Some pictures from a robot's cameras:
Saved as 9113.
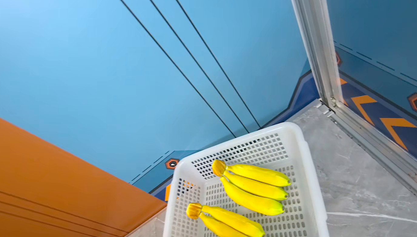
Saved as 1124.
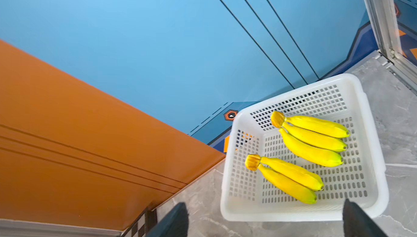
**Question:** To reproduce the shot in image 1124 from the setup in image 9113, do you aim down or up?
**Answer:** down

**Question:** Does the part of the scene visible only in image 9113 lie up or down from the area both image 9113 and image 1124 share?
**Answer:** up

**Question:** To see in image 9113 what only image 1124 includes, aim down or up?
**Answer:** down

